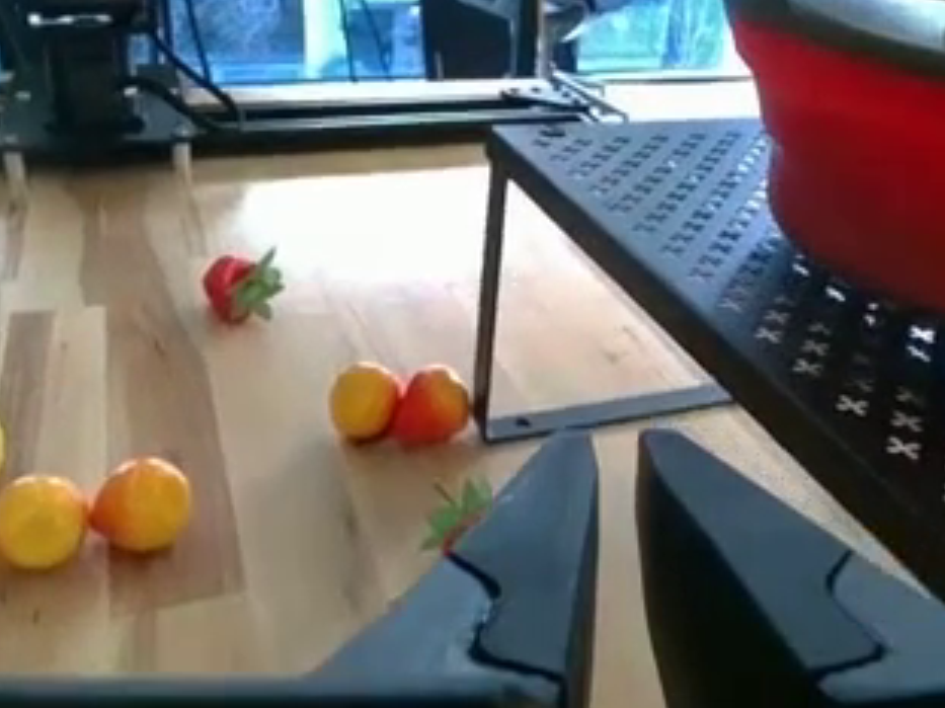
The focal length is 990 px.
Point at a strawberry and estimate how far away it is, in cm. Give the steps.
Position in the image: (244, 284)
Endpoints: (206, 291), (281, 282)
Size in the image = √((281 - 206)² + (291 - 282)²) = 76 px
Physical size ≈ 3.8 cm
Distance from the camera = focal length · physical size / size in the image = 990 · 3.8 / 76 = 49.5 cm
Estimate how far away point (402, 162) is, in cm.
73.9
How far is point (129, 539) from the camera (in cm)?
33.4
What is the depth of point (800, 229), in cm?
25.3
